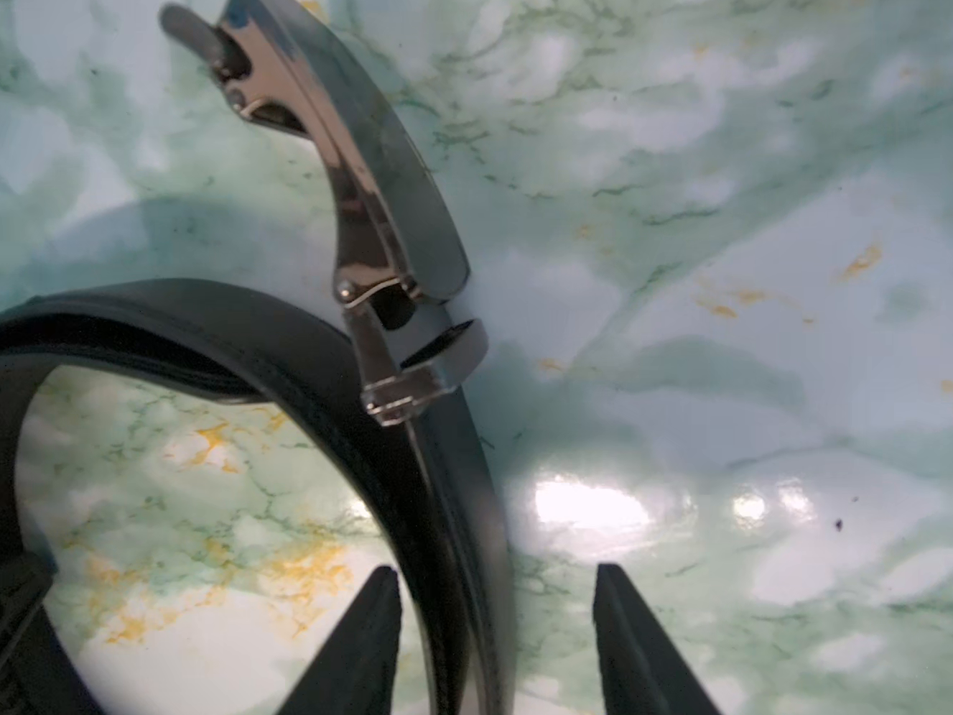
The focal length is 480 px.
Which way should the camera pan to push the metal buckle at (292, 80) further from the centre of the view, left or right? -> right
Which side edge of the frame is the metal buckle at (292, 80) farthest from: right or left? -> right
